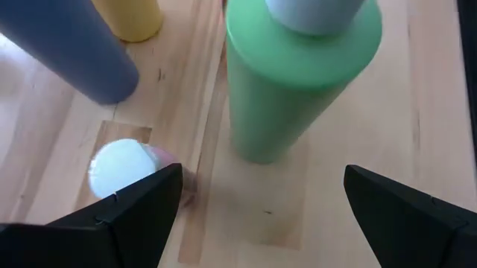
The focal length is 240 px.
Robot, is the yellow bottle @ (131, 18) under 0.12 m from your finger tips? no
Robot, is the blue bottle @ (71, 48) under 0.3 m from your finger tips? yes
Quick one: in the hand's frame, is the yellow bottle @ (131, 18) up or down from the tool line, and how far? up by 0.080 m
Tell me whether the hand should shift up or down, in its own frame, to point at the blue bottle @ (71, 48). up
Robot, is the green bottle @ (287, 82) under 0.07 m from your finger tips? yes
